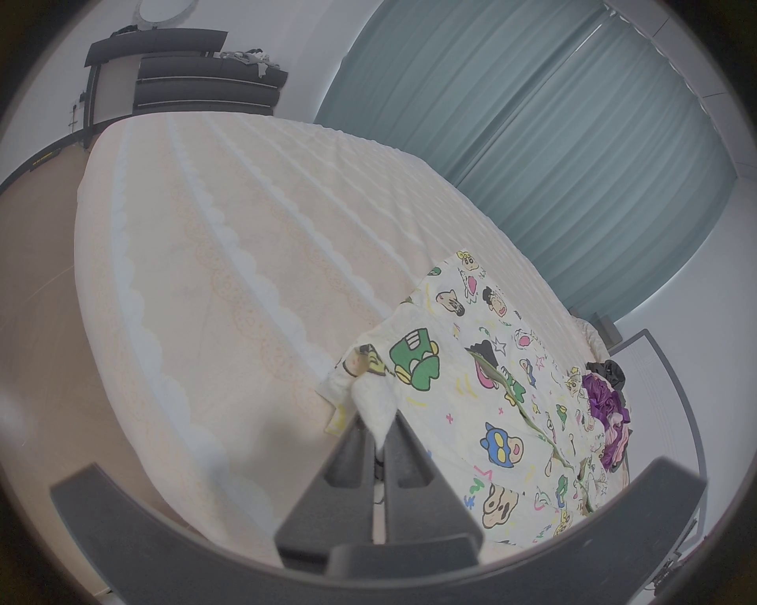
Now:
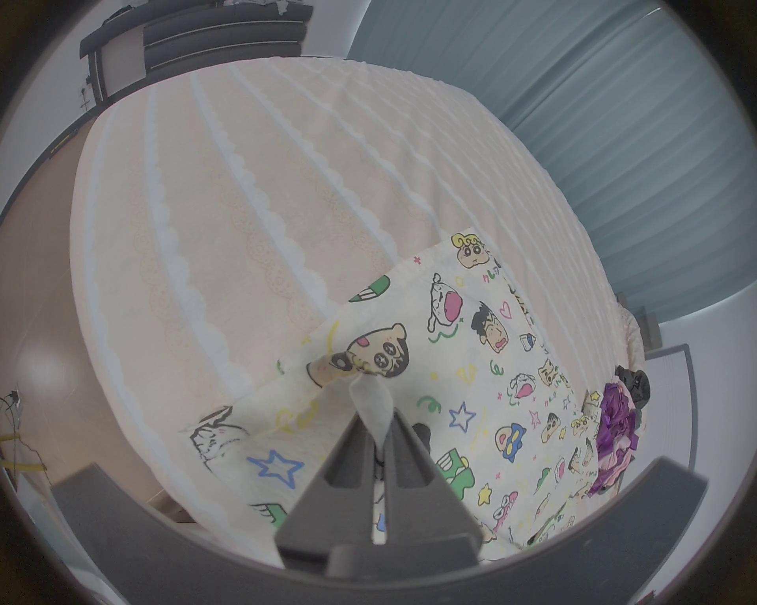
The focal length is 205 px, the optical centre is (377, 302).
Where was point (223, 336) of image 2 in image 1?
[298, 319]
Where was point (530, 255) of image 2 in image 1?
[493, 278]
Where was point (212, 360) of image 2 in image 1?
[290, 340]
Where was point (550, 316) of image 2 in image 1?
[521, 321]
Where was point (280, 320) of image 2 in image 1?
[346, 310]
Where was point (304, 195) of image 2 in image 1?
[338, 225]
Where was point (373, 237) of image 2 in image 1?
[393, 259]
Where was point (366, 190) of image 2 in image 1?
[378, 227]
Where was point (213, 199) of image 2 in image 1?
[266, 214]
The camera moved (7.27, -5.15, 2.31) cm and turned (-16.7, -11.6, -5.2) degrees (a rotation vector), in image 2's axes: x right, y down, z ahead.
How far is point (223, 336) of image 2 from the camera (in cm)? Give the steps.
Match in image 1: (298, 319)
Lens distortion: too large to triangulate
Depth ≈ 10.8 cm
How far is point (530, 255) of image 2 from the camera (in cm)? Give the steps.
Match in image 1: (493, 278)
Lens distortion: too large to triangulate
Depth ≈ 29.9 cm
